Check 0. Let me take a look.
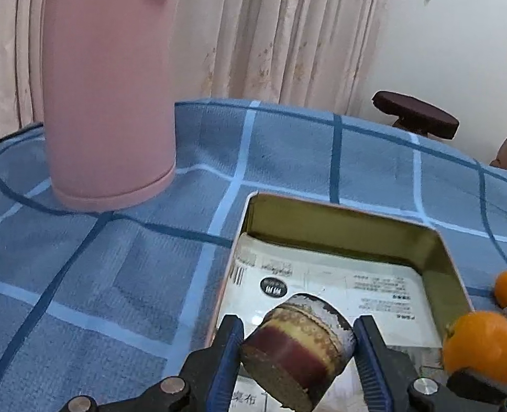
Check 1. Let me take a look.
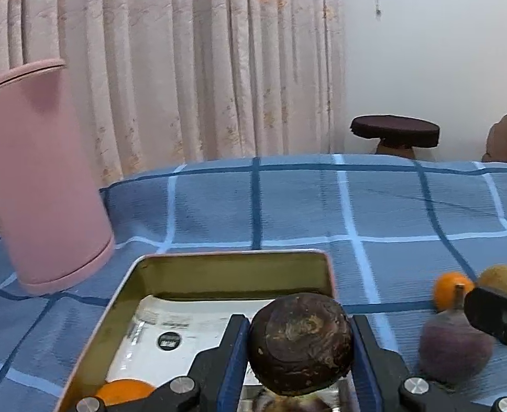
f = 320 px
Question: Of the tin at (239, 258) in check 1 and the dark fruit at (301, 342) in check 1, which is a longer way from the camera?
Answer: the tin

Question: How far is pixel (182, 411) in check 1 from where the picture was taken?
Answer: 6.7cm

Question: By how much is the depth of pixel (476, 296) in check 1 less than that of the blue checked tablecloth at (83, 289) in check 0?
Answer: 9.1cm

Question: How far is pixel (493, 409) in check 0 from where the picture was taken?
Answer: 5.3cm

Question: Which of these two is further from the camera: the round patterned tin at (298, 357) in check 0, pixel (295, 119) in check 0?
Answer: pixel (295, 119) in check 0

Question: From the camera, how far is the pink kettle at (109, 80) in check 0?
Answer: 22.1cm

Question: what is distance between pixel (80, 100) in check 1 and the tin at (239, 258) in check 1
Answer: 91.9cm

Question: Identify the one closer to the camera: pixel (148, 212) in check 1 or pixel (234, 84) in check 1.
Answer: pixel (148, 212) in check 1

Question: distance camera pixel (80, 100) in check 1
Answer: 87.7cm

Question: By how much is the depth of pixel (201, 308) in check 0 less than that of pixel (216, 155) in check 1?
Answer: 125.8cm

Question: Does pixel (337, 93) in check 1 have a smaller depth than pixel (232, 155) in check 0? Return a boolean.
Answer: false

